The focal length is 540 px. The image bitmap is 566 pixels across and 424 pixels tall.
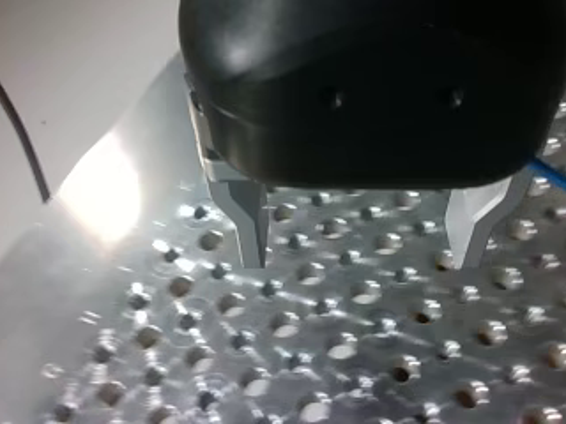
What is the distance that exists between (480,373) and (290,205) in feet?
0.288

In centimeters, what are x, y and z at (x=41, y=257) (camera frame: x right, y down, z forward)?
(-8.9, 1.7, 20.5)

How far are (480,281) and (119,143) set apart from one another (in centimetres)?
15.6

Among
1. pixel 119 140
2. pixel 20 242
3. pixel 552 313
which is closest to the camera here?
pixel 552 313

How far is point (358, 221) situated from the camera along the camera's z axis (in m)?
0.191

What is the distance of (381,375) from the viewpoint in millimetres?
158

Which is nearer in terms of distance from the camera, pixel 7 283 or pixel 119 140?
pixel 7 283

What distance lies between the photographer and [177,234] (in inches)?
7.92

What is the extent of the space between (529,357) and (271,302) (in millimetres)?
82

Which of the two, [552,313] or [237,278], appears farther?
[237,278]

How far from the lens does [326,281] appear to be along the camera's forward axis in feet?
0.587

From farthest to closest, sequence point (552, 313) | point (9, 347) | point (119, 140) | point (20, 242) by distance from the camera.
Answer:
point (119, 140)
point (20, 242)
point (9, 347)
point (552, 313)

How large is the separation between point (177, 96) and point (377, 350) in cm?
14.8

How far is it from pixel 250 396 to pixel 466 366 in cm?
6.5

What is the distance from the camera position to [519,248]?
0.572 ft

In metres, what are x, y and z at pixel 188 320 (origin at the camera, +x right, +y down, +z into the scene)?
(-0.031, 0.036, 0.180)

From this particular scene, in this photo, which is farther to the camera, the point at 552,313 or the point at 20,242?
the point at 20,242

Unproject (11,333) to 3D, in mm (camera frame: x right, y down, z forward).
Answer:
(-91, 41, 188)

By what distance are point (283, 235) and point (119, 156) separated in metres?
0.084

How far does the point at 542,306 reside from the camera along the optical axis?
16.2 centimetres

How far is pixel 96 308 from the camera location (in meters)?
0.188

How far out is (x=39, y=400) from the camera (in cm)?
17.2

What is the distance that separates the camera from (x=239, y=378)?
0.165 m
